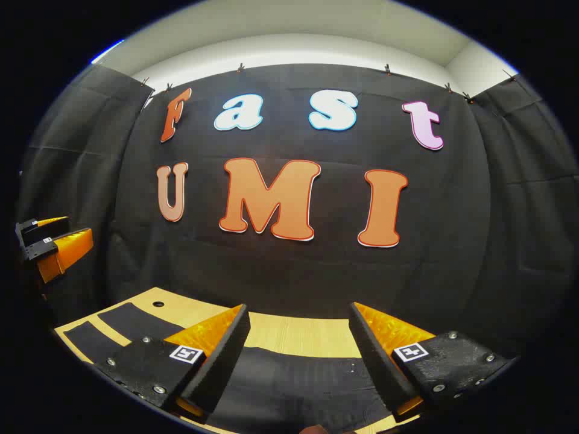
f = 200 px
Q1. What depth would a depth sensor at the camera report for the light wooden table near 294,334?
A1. 55.6 centimeters.

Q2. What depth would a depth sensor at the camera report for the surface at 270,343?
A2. 48.7 centimeters.

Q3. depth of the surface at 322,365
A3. 37.1 centimeters.

